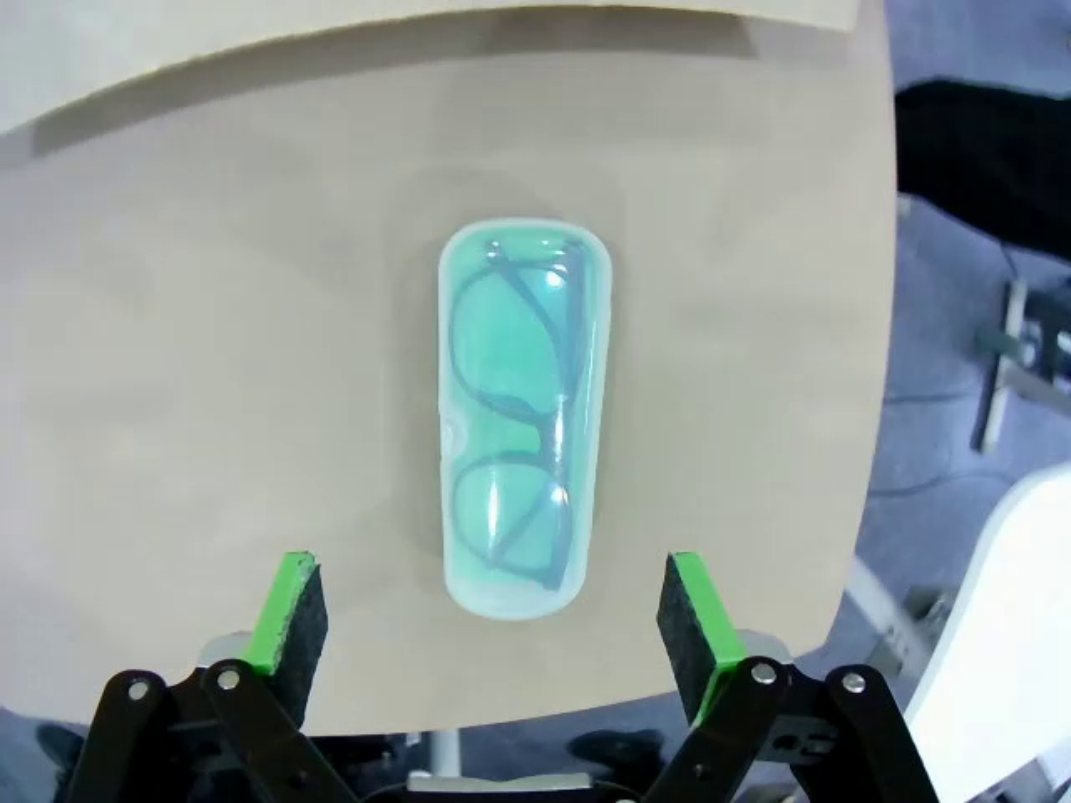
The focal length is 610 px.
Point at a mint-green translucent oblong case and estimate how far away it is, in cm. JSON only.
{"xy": [522, 280], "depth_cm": 20.5}
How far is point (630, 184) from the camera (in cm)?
21.6
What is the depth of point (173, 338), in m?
0.213
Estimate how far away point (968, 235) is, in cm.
120.0
